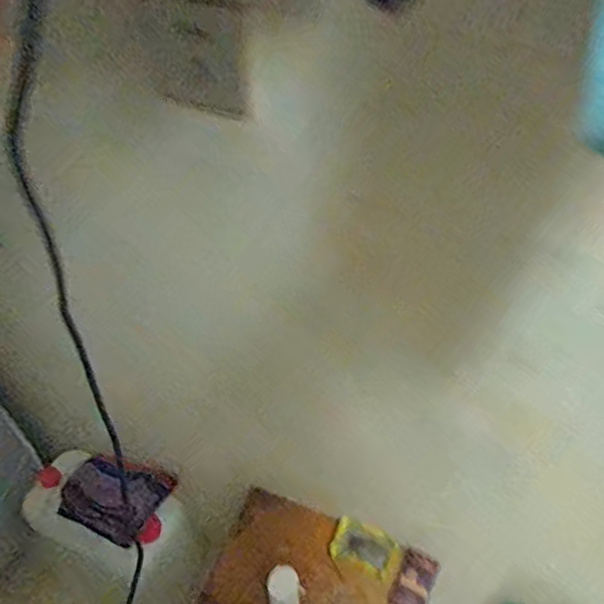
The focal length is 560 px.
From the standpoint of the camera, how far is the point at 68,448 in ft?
3.816

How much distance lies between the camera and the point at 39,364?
1030mm

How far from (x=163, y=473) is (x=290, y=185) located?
2.177 ft

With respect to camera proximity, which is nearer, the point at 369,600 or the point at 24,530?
the point at 369,600

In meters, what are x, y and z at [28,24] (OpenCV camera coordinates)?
(-0.093, -0.095, 0.192)

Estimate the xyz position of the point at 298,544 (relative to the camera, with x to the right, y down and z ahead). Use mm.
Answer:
(-6, 431, 1002)

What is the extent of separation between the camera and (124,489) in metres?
1.170

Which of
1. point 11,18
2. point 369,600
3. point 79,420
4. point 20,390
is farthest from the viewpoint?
point 79,420

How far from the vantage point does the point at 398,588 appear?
0.932 metres

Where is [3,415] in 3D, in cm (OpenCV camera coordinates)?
(-55.7, 21.2, 105.3)

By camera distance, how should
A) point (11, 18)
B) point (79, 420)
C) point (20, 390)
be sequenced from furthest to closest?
point (79, 420)
point (20, 390)
point (11, 18)

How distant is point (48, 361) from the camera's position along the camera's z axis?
40.80 inches

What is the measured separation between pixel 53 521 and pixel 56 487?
2.54 inches

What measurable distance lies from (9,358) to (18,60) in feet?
2.934

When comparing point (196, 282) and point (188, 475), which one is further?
point (188, 475)

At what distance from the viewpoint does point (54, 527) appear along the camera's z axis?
113.1 cm

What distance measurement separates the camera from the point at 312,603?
0.943 m

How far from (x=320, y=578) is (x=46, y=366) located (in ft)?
2.032

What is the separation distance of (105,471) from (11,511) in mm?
191

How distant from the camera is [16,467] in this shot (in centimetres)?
111.3

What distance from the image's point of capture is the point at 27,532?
44.39 inches

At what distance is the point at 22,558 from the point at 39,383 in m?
0.362

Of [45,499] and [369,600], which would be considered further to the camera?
[45,499]
